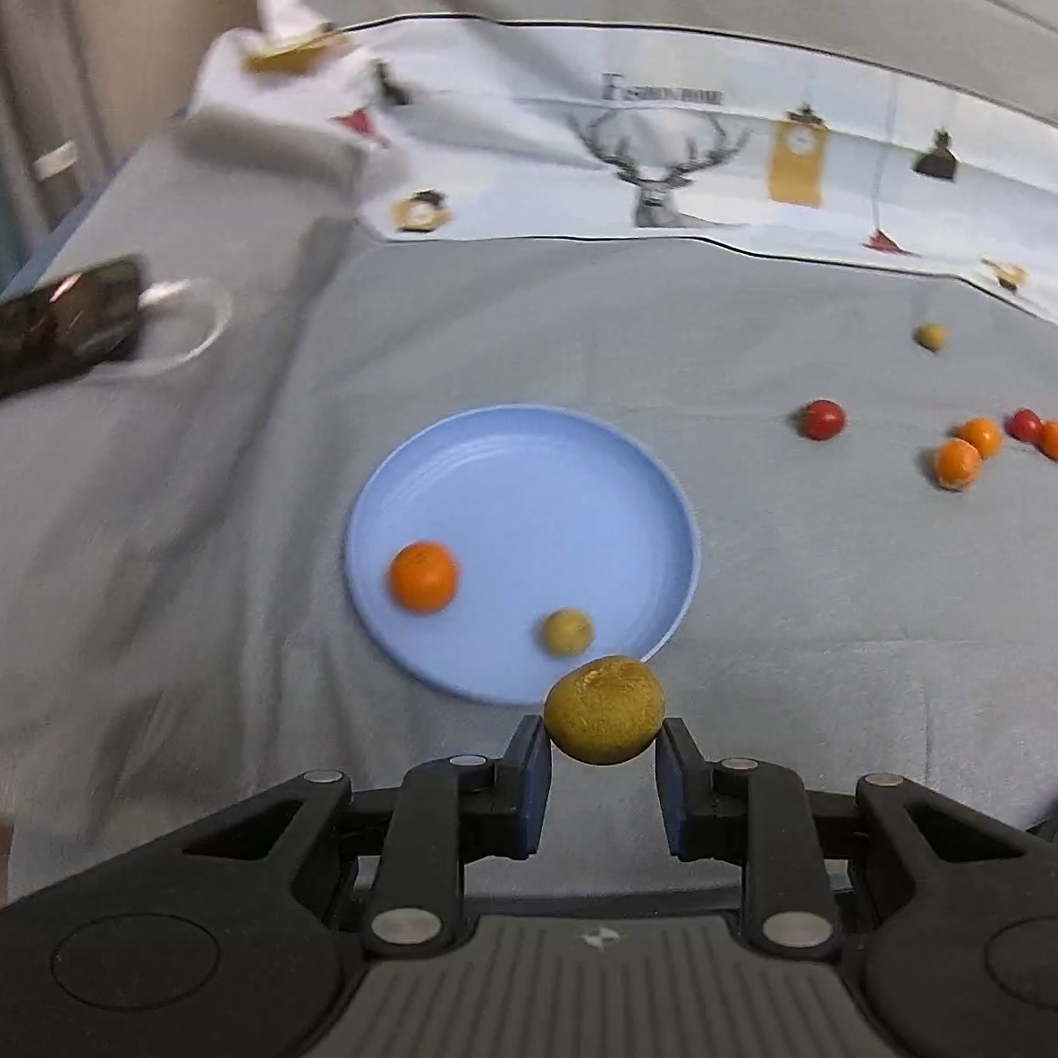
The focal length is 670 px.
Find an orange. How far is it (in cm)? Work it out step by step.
Position in the image: (424, 569)
Opposite edges: (422, 542), (422, 613)
Apparent span = 613 - 542 = 71 px
Real span ≈ 3.8 cm
Distance from the camera = focal length · real span / apparent span = 670 · 3.8 / 71 = 35.9 cm
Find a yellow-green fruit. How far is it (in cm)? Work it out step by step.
Position in the image: (607, 706)
Opposite edges: (583, 665), (629, 759)
Apparent span = √((629 - 583)² + (759 - 665)²) = 105 px
Real span ≈ 2.3 cm
Distance from the camera = focal length · real span / apparent span = 670 · 2.3 / 105 = 14.7 cm
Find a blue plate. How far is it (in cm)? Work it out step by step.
Position in the image: (553, 512)
Opposite edges: (362, 617), (676, 483)
Apparent span = √((676 - 362)² + (617 - 483)²) = 341 px
Real span ≈ 19.7 cm
Distance from the camera = focal length · real span / apparent span = 670 · 19.7 / 341 = 38.7 cm
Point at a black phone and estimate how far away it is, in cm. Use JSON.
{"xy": [76, 323], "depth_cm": 22.6}
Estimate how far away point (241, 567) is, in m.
0.347
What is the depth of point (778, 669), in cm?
37.1
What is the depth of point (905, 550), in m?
0.425
